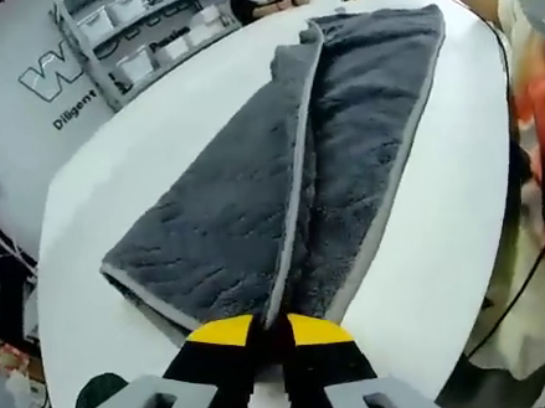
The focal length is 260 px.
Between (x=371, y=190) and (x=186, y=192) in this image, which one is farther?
(x=186, y=192)

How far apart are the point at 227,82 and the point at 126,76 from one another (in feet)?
6.826

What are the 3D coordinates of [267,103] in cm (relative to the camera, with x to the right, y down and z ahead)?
(-0.5, -11.3, 28.1)

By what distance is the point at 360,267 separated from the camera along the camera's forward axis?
0.423 feet

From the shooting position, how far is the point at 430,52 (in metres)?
0.254

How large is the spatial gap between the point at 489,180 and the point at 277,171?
154 millimetres

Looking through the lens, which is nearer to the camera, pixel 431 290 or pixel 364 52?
pixel 431 290

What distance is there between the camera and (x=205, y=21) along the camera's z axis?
209.4cm

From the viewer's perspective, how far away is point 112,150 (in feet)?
1.667

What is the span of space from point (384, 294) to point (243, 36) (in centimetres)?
105.6

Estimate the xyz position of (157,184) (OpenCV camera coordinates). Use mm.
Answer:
(-134, -23, 286)

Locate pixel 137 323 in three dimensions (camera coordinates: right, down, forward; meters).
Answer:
(-0.097, 0.087, 0.159)

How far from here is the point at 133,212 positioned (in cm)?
26.6

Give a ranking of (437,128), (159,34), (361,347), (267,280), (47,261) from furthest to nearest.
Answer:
(159,34) > (47,261) > (437,128) > (267,280) > (361,347)

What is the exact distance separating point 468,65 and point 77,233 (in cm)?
56.0

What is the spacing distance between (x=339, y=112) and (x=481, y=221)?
0.527 ft

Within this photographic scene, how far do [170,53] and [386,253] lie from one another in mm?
2543

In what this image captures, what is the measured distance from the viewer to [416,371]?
84mm

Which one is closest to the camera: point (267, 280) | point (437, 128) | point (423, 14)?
point (267, 280)

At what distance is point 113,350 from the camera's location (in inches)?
5.81

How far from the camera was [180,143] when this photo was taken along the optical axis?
0.338 m

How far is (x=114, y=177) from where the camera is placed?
1.230 feet

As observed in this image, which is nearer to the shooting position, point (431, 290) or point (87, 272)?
point (431, 290)
